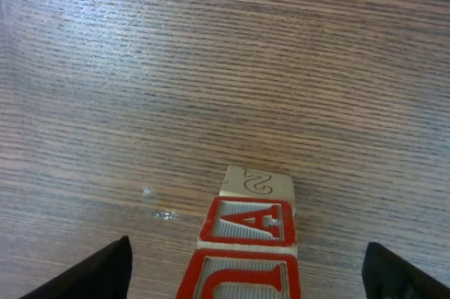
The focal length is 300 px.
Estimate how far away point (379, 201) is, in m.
0.144
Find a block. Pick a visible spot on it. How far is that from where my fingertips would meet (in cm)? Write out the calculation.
Where the fingertips would meet: pixel (247, 256), depth ≈ 9.5 cm
Block: pixel (237, 281), depth ≈ 7.7 cm
Forward = object depth - fingertip depth = 7.7 - 9.5 = -1.8 cm
Right of the fingertips ≈ -0.3 cm
Down from the fingertips ≈ 0.0 cm
Total distance = sqrt(forward^2 + right^2 + down^2) = sqrt((-1.8)^2 + (-0.3)^2 + 0.0^2) = 1.8 cm
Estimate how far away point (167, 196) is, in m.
0.151
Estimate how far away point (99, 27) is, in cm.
12.8
